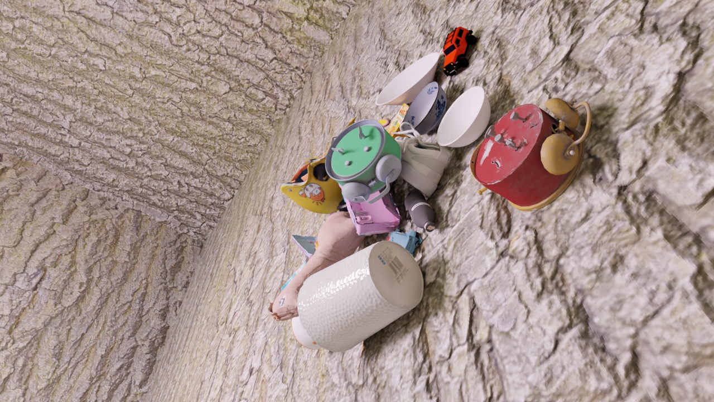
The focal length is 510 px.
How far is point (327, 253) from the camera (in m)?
0.92
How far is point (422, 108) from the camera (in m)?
0.97
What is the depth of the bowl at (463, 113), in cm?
82.6
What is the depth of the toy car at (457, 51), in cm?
102.0
